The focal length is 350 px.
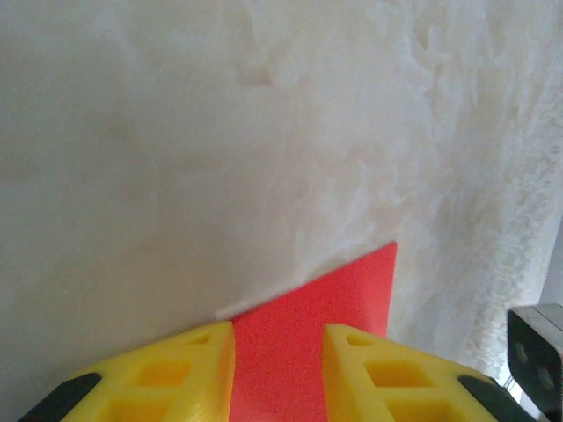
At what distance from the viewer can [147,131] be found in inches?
2.77

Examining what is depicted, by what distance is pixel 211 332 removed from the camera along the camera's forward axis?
8.3 cm

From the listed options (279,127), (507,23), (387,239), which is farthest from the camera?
(507,23)

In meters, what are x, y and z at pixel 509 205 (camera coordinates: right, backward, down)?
(0.198, -0.289, -0.007)

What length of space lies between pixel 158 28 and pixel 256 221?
2.02 inches

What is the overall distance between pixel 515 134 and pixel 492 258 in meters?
0.101

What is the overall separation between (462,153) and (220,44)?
0.162m

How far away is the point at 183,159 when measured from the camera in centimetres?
7.7

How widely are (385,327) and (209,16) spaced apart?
15.4 cm

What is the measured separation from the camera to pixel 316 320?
12.6 centimetres

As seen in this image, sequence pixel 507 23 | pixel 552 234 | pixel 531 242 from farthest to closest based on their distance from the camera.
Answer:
pixel 552 234 > pixel 531 242 > pixel 507 23

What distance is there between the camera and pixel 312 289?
12.1cm

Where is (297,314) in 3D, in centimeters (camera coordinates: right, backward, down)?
(0.7, -11.7, 3.4)

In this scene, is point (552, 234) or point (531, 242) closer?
point (531, 242)

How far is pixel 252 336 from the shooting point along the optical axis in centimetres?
10.4

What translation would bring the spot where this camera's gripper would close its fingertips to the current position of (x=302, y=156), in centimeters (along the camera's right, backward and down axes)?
(0.7, -0.9, -5.1)

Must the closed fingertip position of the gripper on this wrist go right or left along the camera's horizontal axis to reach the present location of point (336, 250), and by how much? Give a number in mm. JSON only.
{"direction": "right", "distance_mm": 21}

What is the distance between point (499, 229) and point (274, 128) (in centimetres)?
26.6

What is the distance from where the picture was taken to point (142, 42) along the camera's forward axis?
0.216ft

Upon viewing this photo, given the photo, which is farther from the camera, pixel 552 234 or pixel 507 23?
pixel 552 234

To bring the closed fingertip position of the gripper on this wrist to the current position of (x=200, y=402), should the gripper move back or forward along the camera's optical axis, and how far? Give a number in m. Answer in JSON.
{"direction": "back", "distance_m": 0.035}

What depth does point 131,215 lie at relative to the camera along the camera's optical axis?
7.2cm

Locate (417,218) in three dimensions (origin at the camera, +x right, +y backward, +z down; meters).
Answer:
(0.069, -0.169, 0.002)

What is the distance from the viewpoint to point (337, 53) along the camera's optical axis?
104 millimetres

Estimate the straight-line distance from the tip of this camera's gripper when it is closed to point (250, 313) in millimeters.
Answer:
13

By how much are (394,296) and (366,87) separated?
0.337ft

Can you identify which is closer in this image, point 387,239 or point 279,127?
point 279,127
